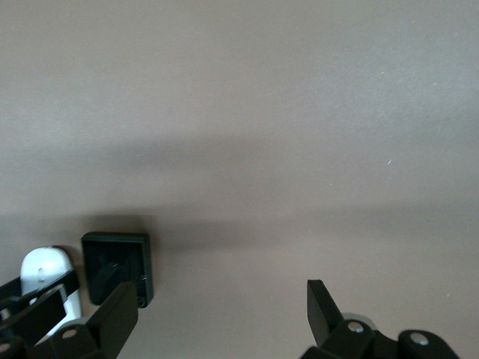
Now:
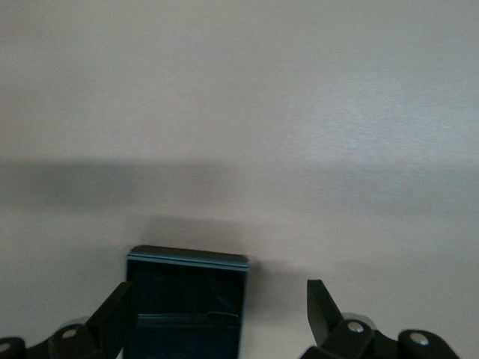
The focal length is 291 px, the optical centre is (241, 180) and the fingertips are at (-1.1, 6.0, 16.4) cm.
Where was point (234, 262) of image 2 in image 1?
[139, 237]
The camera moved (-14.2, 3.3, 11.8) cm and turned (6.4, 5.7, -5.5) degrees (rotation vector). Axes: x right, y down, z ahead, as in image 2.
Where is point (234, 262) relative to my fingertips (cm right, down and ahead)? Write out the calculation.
In image 1: (139, 237)
Lens distortion: small
Corrected for the turn = (139, 237) rotated by (-6.4, -5.7, 5.5) degrees = (95, 263)
Shift in x = 95 - 234 = -139 px
Pixels from centre = 95 - 241 = -146 px
Depth = (focal length * move right - pixels from centre * move ahead) / shift = (291 * (-14.2) - (-146) * 11.8) / (-139) = (-4132.2 - (-1722.8)) / (-139) = -2409.4 / (-139) = 17.3 cm
Right of the camera = (x - centre x) * depth / focal length = (234 - 241) * 17.3 / 291 = -0.4 cm
Down from the camera = (y - centre y) * depth / focal length = (262 - 180) * 17.3 / 291 = 4.9 cm
Offset = (right, down, depth) - fingertips = (-0.4, 4.9, 17.3) - (-1.1, 6.0, 16.4) = (0.7, -1.1, 0.9) cm
Is that point where the fingertips would close? maybe
